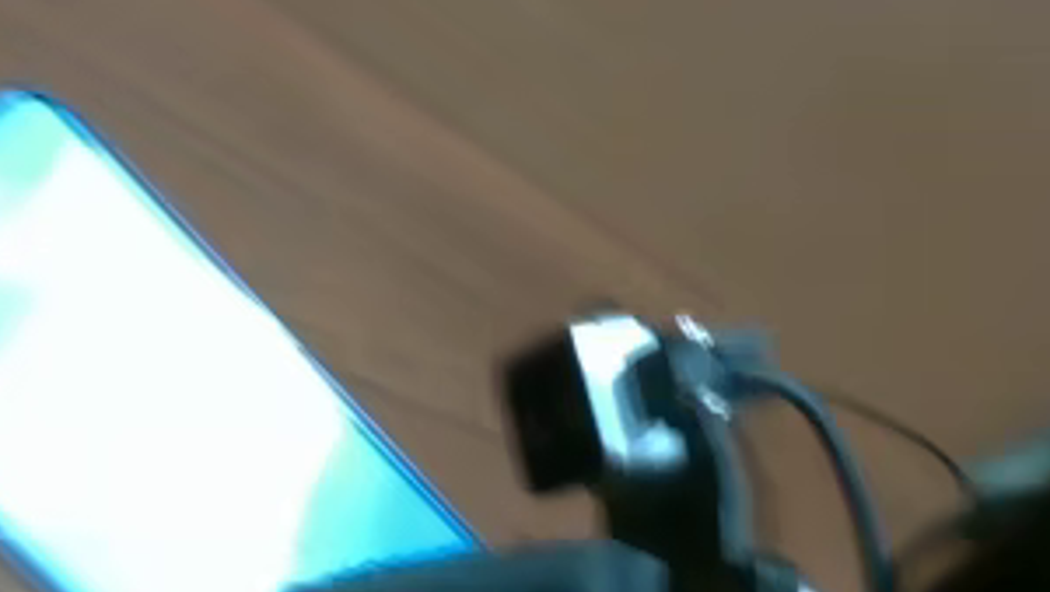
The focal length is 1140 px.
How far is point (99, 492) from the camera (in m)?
0.225
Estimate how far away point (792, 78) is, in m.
0.801
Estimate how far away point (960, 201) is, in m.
0.880
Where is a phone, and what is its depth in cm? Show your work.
Pixel: (103, 401)
Opposite edges: (26, 570), (276, 320)
Size in pixels = sqrt((276 - 26)^2 + (570 - 320)^2) = 354 px
True size: about 7.5 cm
Depth = focal length * true size / size in pixels = 1140 * 7.5 / 354 = 24.2 cm
